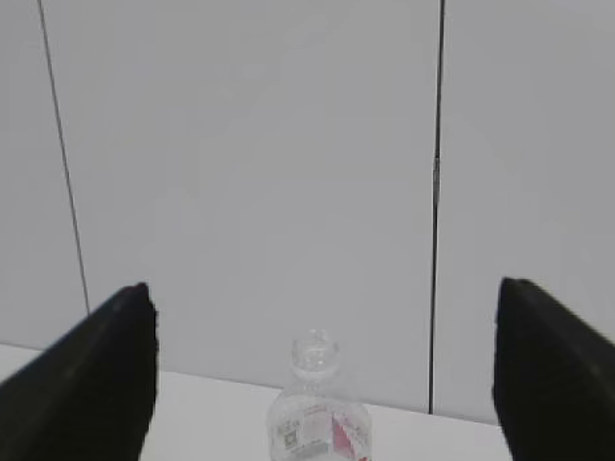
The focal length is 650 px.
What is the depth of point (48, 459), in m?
0.079
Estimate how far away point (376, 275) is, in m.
0.616
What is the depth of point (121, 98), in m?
0.625
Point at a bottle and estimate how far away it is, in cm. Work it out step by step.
Location: (319, 447)
Endpoints: (269, 433), (371, 430)
Size in pixels = √((371 − 269)² + (433 − 430)²) = 102 px
Actual size ≈ 6.5 cm
Depth = focal length × actual size ÷ size in pixels = 650 × 6.5 ÷ 102 = 41.4 cm
